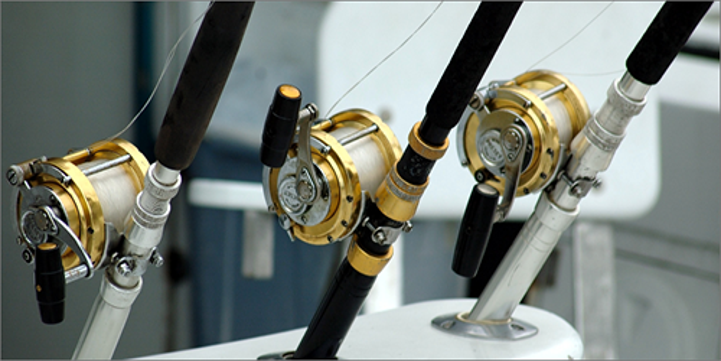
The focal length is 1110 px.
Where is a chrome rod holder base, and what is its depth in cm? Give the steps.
Pixel: (483, 327)
Edge pixels: (431, 322), (537, 332)
Apparent size = sqrt((537 - 431)^2 + (332 - 322)^2) = 106 px
Real size ≈ 11.5 cm
Distance from the camera = focal length * real size / apparent size = 1110 * 11.5 / 106 = 120.4 cm
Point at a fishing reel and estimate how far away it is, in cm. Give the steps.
Pixel: (512, 150)
Edge pixels: (453, 269), (553, 72)
Apparent size = sqrt((553 - 453)^2 + (269 - 72)^2) = 221 px
Real size ≈ 21.9 cm
Distance from the camera = focal length * real size / apparent size = 1110 * 21.9 / 221 = 110.0 cm
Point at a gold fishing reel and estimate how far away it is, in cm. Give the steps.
Pixel: (77, 201)
Edge pixels: (20, 243), (142, 153)
Apparent size = sqrt((142 - 20)^2 + (243 - 153)^2) = 152 px
Real size ≈ 12.5 cm
Distance from the camera = focal length * real size / apparent size = 1110 * 12.5 / 152 = 91.3 cm
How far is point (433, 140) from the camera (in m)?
0.963
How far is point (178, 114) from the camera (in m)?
0.852
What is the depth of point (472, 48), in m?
0.931
